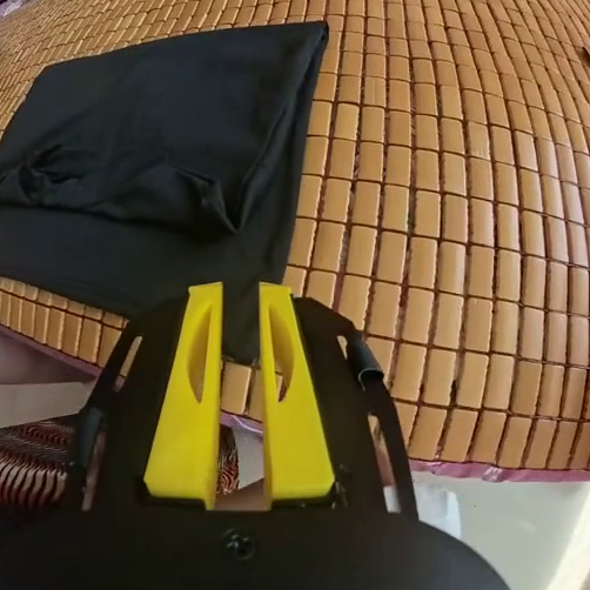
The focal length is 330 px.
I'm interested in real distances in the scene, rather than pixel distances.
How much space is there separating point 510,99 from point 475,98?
45 millimetres

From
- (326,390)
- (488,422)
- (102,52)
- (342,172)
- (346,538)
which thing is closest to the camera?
(346,538)

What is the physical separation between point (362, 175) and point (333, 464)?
25.6cm

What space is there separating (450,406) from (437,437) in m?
0.026

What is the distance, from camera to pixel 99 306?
27.4 centimetres

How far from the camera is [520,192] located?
256 mm

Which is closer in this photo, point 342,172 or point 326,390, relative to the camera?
point 326,390

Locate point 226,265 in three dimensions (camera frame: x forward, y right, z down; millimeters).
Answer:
(268, -57, -25)

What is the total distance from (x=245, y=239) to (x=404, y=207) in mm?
137

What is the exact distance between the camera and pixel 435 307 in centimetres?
24.8

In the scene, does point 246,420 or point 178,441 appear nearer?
point 178,441

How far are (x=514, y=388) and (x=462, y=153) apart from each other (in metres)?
0.203

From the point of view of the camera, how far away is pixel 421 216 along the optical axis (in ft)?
0.857

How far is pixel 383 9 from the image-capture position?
0.324m

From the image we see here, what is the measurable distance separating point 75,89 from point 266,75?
0.957 ft

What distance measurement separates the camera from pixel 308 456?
65mm

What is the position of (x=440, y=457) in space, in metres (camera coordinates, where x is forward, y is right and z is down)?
(0.227, 0.115, 0.123)

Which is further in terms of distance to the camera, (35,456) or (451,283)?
(35,456)

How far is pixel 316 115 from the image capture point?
0.953 feet

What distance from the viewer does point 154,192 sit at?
0.287 m

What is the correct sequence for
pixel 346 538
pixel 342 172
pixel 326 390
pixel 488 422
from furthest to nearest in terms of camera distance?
pixel 342 172, pixel 488 422, pixel 326 390, pixel 346 538

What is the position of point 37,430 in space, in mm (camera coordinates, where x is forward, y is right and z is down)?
(421, -428, 239)

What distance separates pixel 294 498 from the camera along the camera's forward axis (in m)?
0.058
